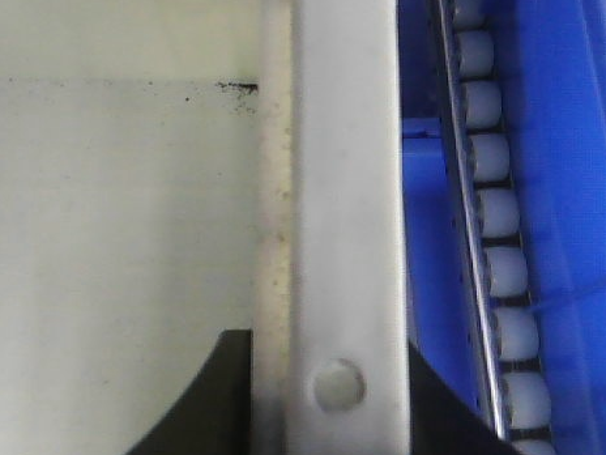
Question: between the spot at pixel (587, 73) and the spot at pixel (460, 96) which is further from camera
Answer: The spot at pixel (460, 96)

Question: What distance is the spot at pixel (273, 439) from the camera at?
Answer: Approximately 0.086 m

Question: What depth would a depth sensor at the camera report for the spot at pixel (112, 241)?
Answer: Approximately 0.300 m

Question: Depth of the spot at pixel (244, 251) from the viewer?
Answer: Approximately 0.300 m

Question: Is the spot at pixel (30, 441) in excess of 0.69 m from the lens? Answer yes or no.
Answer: No

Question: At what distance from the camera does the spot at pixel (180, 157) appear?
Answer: Approximately 0.308 m

